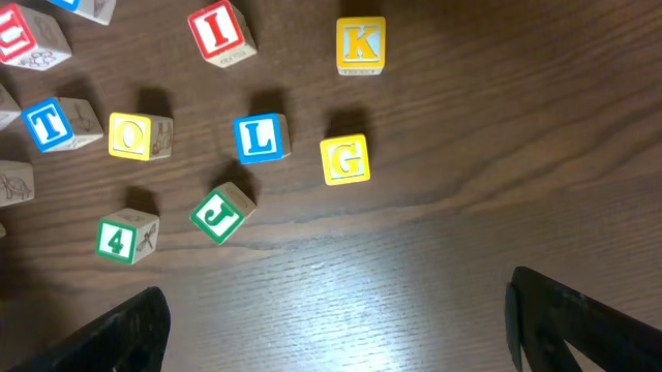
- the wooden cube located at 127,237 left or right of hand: left
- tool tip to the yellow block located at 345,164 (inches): 5.3
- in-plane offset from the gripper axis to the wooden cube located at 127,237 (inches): 5.7 left and 2.5 down
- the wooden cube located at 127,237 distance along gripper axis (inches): 5.2
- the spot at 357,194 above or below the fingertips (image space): above
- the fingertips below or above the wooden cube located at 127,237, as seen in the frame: below
